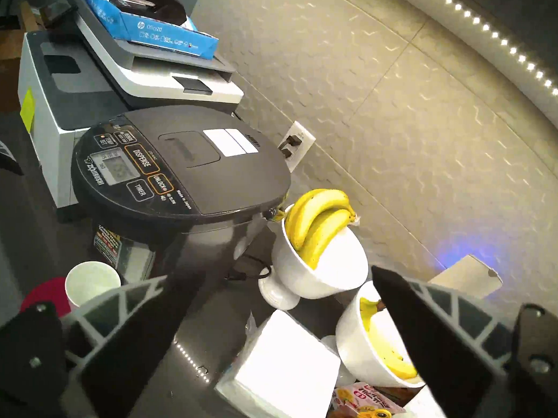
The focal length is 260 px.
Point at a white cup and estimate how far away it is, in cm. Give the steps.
Location: (90, 278)
Opposite edges: (65, 292), (113, 268)
Span in pixels = √((113 - 65)² + (292 - 268)²) = 54 px
True span ≈ 7.6 cm
Depth = focal length × true span / span in pixels = 260 × 7.6 / 54 = 36.6 cm
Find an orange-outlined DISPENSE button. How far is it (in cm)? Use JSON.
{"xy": [145, 162], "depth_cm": 25.0}
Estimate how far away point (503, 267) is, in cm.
50.3
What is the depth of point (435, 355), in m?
0.071
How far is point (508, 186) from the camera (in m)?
0.463
